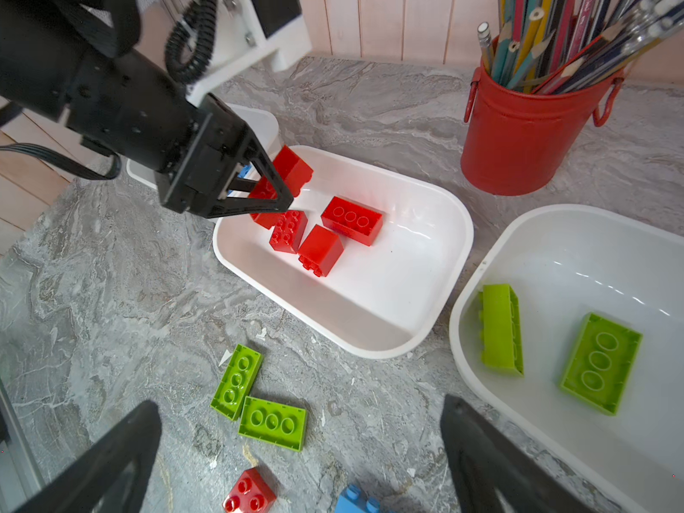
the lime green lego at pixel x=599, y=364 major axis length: 0.06 m
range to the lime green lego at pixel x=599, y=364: 0.22 m
